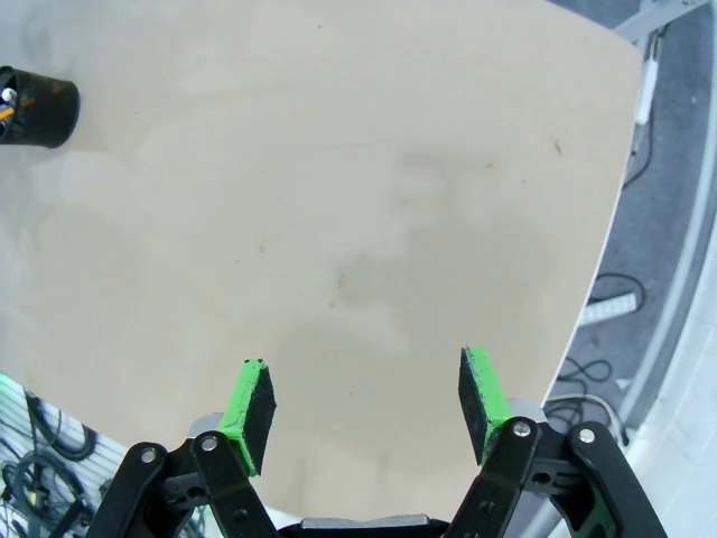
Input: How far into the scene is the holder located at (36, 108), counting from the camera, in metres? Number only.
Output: 0.278
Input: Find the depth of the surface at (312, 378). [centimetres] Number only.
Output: 37.4
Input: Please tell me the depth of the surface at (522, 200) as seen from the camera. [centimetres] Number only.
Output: 32.8
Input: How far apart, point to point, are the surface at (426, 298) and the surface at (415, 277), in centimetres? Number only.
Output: 2.1
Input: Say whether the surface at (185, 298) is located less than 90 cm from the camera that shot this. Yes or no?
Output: yes
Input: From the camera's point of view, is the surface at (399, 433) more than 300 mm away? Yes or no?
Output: yes
